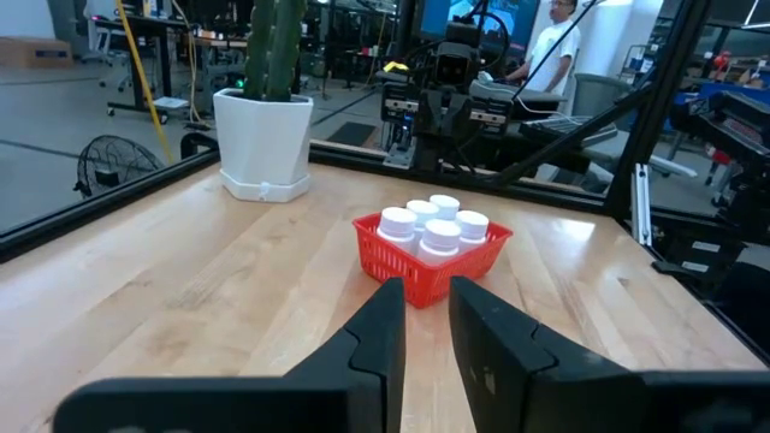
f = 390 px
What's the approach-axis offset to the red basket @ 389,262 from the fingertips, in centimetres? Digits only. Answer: 25.1
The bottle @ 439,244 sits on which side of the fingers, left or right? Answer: right
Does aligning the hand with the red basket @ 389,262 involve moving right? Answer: no
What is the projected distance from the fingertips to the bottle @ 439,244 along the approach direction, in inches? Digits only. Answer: 9.9
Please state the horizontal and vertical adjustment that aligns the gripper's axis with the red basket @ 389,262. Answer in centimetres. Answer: left by 1.0, down by 11.5
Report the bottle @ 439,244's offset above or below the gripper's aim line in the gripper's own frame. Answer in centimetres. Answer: down by 9.6
